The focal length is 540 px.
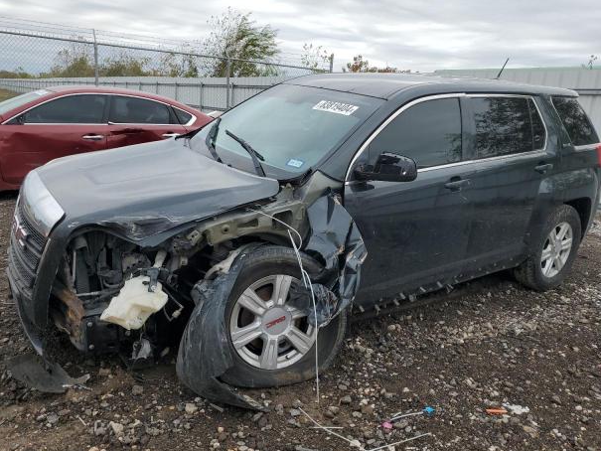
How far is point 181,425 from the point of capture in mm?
2776

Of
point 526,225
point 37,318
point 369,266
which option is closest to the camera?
point 37,318

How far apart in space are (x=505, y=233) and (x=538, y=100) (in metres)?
1.26

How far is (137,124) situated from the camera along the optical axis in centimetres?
752

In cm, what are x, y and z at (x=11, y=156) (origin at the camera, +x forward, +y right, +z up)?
(677, -360, 86)

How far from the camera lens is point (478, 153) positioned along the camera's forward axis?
4.09 metres

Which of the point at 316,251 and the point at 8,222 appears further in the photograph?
the point at 8,222

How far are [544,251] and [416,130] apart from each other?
6.98 ft

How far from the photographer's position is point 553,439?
301 cm

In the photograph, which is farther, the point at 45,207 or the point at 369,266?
the point at 369,266

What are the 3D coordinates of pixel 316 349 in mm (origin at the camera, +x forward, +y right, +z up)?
(3124, 91, -710)

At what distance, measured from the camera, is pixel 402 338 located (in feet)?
13.0

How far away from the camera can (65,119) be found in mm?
7073

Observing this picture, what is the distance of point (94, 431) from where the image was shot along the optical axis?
2.69 metres

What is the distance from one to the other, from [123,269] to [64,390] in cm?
75

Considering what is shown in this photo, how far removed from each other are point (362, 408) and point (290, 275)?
2.81ft

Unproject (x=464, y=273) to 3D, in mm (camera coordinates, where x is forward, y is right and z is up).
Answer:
(4276, 1290, -379)

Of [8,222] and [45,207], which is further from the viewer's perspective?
[8,222]

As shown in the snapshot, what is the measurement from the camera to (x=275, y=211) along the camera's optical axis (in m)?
3.09

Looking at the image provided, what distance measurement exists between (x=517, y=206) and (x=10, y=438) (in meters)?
3.83

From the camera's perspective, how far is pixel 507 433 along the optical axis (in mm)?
3012

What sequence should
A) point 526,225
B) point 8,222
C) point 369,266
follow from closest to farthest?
point 369,266 < point 526,225 < point 8,222

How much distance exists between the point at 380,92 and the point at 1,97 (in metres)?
11.3
